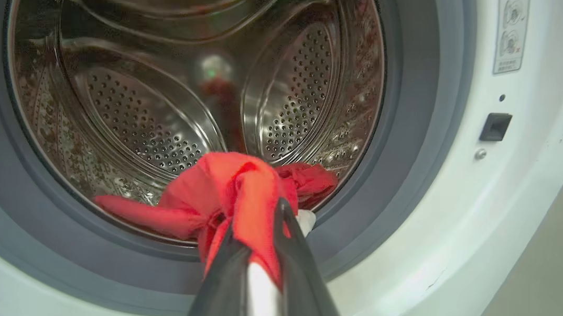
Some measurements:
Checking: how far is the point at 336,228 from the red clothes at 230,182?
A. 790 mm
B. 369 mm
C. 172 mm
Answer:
C. 172 mm
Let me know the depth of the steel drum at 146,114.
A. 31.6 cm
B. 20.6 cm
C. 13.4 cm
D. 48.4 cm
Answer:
D. 48.4 cm
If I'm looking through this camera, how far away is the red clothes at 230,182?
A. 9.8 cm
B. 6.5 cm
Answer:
A. 9.8 cm
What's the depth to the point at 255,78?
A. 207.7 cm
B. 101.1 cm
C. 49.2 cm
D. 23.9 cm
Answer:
C. 49.2 cm
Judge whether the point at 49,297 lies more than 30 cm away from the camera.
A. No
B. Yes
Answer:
A. No
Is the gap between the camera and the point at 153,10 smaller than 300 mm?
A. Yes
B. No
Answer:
B. No
